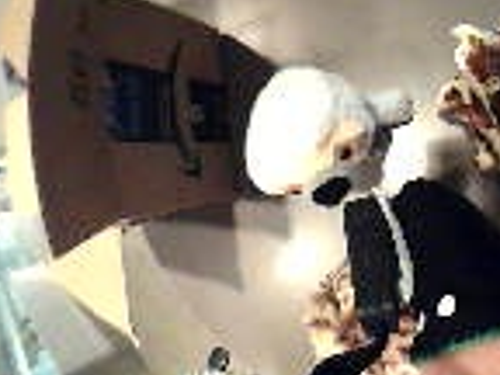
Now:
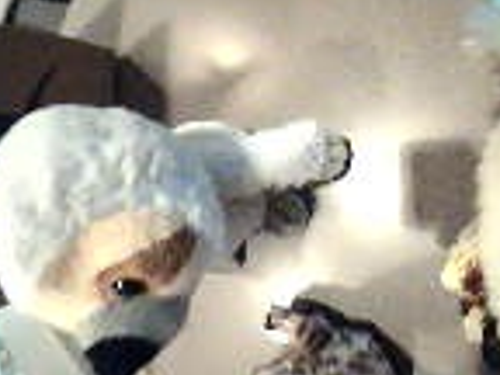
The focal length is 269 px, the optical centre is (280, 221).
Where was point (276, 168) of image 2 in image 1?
[384, 113]
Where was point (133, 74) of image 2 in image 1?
[240, 49]
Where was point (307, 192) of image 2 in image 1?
[388, 131]
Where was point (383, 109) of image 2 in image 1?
[432, 83]
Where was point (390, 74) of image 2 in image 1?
[435, 63]
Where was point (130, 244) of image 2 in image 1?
[352, 131]
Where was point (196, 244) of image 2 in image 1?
[368, 138]
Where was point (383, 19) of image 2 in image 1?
[431, 29]
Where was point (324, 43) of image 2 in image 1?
[395, 41]
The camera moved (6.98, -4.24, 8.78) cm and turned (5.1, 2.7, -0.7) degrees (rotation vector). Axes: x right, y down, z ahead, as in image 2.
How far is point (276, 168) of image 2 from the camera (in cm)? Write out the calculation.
In image 1: (384, 113)
Lens distortion: too large to triangulate
Estimated depth ≈ 10.2 cm
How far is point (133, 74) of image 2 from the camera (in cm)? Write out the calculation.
In image 1: (240, 49)
Lens distortion: too large to triangulate
Estimated depth ≈ 20.0 cm
